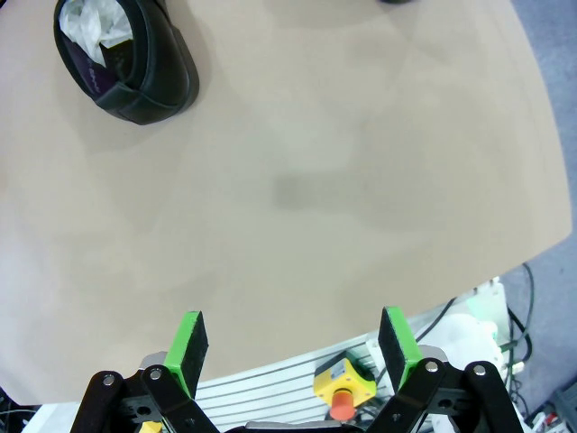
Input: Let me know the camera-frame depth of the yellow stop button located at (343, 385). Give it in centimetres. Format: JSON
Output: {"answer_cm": 46.5}
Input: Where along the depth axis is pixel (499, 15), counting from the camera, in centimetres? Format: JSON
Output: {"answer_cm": 21.3}
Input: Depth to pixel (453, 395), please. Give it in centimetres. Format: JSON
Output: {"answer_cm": 8.2}
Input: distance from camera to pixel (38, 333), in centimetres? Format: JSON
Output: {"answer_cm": 41.2}
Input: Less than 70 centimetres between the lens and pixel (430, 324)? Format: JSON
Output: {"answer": true}
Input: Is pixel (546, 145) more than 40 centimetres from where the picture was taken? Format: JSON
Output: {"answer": false}
